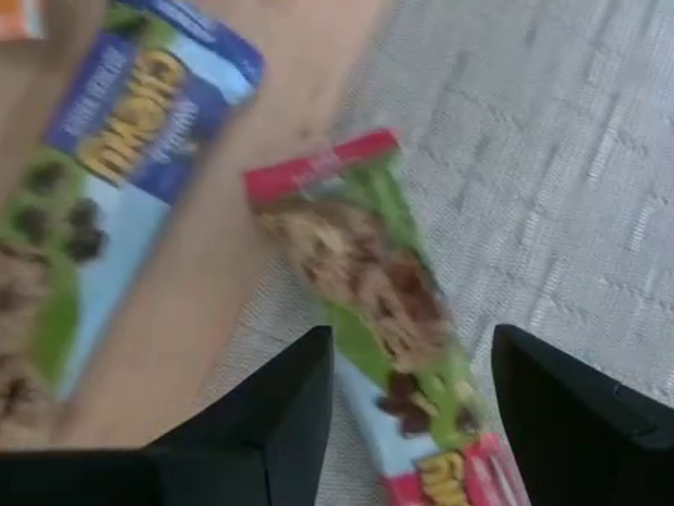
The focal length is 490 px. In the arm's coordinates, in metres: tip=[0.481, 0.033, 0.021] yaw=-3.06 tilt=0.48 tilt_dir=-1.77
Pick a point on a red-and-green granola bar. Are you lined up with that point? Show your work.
Red-and-green granola bar: pixel (382, 320)
Going straight down, the gripper lands at: (405, 341)
Offset right in the image: about -0.006 m
Offset up in the image: about 0.005 m
Image right, in the arm's axes = (cos(yaw), sin(yaw)) = (cos(-3.06), sin(-3.06)) = (-0.997, -0.082)
Image up, in the arm's axes = (-sin(yaw), cos(yaw)) = (0.082, -0.997)
Move = offset right * image right + offset up * image up = -0.006 * (-0.997, -0.082) + 0.005 * (0.082, -0.997) = (0.006, -0.004) m
New position = tip + move = (0.481, 0.033) + (0.006, -0.004) = (0.487, 0.029) m
Distance to move = sqrt(0.006^2 + (-0.004)^2) = 0.007 m
Lined up (within 0.02 m)? 0.007 < 0.02, so yes
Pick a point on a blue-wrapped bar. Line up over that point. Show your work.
Blue-wrapped bar: pixel (63, 245)
Going straight down, the gripper lands at: (405, 341)
Offset right in the image: about -0.078 m
Offset up in the image: about 0.021 m
Image right, in the arm's axes = (cos(yaw), sin(yaw)) = (cos(-3.06), sin(-3.06)) = (-0.997, -0.082)
Image up, in the arm's axes = (-sin(yaw), cos(yaw)) = (0.082, -0.997)
Move = offset right * image right + offset up * image up = -0.078 * (-0.997, -0.082) + 0.021 * (0.082, -0.997) = (0.079, -0.015) m
New position = tip + move = (0.481, 0.033) + (0.079, -0.015) = (0.560, 0.018) m
Distance to move = sqrt(0.079^2 + (-0.015)^2) = 0.080 m
Lined up to begin with (within 0.02 m)? 0.080 >= 0.02, so no
